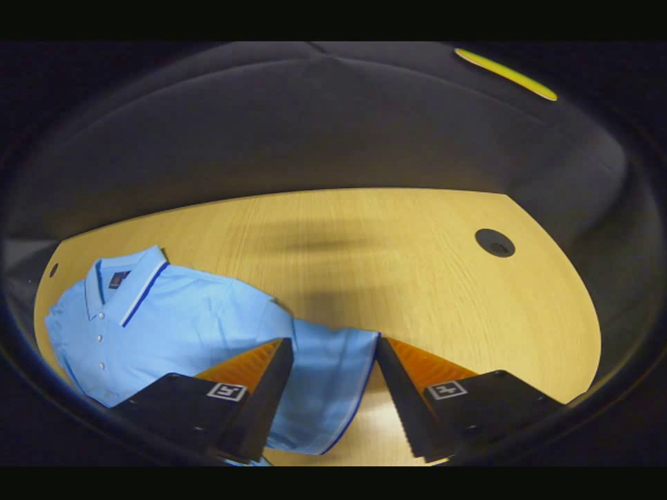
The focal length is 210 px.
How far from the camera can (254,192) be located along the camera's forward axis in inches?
11.52

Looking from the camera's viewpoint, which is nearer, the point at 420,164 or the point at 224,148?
the point at 224,148

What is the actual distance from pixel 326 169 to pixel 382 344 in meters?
0.246

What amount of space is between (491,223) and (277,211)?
30.3 centimetres

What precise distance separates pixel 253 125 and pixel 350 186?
176 millimetres

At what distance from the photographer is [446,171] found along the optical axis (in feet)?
0.865

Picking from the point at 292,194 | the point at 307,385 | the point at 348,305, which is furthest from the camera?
the point at 292,194

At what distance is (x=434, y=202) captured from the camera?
0.877ft

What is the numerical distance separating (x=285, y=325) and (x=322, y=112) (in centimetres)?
23.8

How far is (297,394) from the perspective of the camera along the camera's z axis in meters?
0.109

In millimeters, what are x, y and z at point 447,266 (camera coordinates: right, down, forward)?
(116, 16, 189)

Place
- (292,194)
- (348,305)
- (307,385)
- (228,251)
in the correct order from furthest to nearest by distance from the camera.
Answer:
(292,194) > (228,251) > (348,305) > (307,385)

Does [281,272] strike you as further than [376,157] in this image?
No

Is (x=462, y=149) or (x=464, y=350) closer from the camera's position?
(x=464, y=350)

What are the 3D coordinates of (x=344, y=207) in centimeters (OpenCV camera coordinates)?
(1.4, -5.9, 25.7)

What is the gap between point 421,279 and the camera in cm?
18.0

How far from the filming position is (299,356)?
131mm

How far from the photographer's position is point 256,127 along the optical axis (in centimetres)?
18.3

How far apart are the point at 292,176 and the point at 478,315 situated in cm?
29.3

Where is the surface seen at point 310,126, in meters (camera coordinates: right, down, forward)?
(-0.025, -0.161, 0.196)

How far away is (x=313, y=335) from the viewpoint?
14.2cm

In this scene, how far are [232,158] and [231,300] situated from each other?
0.201m

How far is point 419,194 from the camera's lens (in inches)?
11.07
